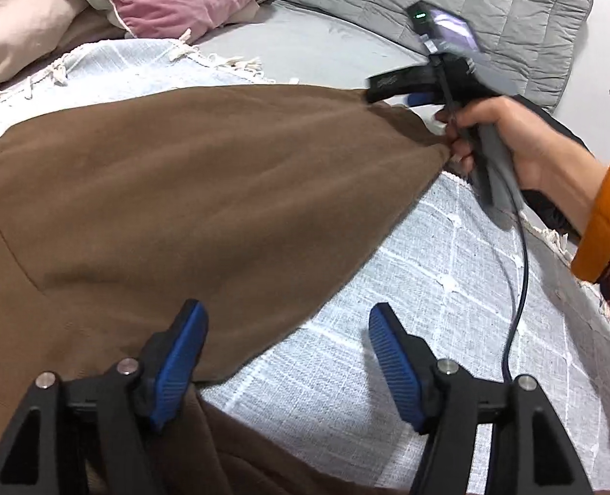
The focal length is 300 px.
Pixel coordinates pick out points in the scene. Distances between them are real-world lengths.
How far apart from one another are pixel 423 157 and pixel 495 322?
0.14m

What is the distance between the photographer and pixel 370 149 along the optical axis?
215 millimetres

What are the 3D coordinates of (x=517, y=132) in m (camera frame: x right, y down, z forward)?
(0.176, -0.092, 0.188)

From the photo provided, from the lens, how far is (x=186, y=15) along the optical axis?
0.28 m

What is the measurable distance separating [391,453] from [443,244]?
14.5cm

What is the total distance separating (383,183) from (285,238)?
0.08 metres

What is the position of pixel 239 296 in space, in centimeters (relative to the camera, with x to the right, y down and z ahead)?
(-2.8, 2.1, 12.5)

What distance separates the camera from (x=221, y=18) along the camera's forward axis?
334 mm

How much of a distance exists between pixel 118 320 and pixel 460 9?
41.83 inches

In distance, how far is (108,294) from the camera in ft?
0.34

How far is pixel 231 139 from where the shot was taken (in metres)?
0.17

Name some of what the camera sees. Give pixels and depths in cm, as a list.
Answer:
- large brown garment (162,208): 13.3 cm
- pale checked blanket (444,285): 17.1 cm

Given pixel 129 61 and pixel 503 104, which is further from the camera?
pixel 129 61

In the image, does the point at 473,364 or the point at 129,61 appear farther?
the point at 129,61

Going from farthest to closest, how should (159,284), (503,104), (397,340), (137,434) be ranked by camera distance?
(503,104), (159,284), (397,340), (137,434)

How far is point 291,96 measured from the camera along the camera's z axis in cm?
23.2

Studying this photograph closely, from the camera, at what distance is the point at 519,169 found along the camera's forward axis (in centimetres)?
21.2

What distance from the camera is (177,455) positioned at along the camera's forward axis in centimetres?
6.9
